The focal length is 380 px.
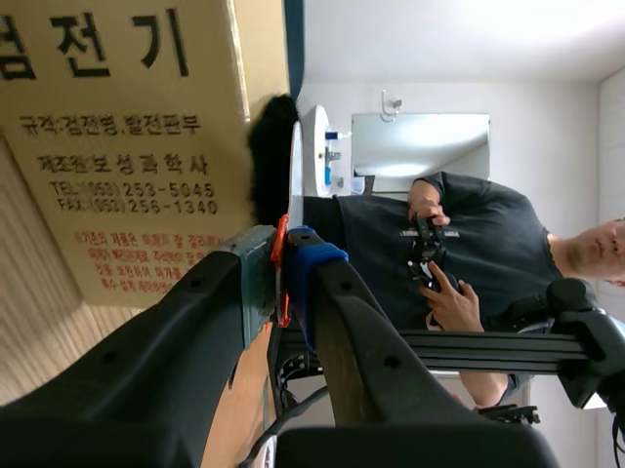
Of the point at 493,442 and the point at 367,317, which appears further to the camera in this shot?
the point at 367,317

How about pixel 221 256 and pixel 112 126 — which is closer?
pixel 221 256

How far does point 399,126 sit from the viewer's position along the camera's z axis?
9.224ft

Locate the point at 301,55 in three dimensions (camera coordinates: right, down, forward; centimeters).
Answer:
(-2.8, -28.3, 61.0)

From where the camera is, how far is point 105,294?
0.20 m

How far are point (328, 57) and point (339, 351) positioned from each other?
258.0 centimetres

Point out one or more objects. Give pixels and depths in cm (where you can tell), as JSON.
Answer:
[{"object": "disc", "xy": [296, 175]}, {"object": "fur", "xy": [267, 156], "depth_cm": 16.2}, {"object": "person", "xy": [469, 253], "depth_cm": 95.3}]

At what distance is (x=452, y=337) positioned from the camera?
2.606 ft

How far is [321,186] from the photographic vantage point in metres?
2.59

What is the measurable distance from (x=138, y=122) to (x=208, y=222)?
49 millimetres

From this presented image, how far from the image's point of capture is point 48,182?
6.56 inches

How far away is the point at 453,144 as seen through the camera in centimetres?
282.8

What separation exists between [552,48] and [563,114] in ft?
1.83

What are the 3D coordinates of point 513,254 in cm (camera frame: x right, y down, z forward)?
(49.0, 6.0, 95.6)

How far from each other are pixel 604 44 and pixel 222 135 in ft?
8.68

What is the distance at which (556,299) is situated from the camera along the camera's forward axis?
84.8 centimetres

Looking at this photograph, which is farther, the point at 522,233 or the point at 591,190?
the point at 591,190

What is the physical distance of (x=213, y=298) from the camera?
0.09 metres
